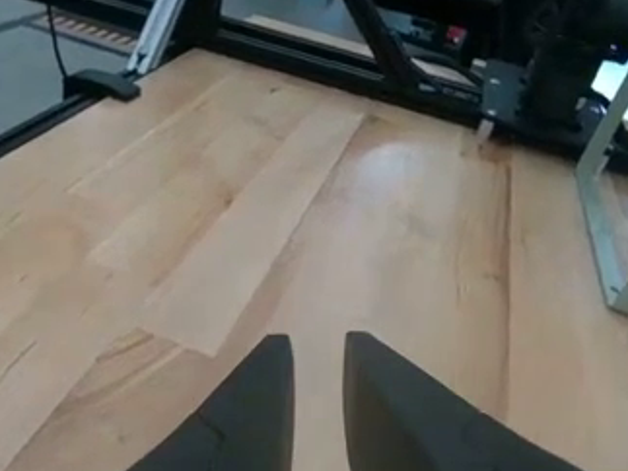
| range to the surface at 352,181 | 47.5 cm |
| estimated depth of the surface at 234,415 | 7.2 cm |
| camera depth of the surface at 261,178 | 45.1 cm |
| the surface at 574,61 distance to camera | 58.7 cm |
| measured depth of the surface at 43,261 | 32.2 cm |
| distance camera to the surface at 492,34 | 94.4 cm |
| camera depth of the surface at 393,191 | 47.7 cm |
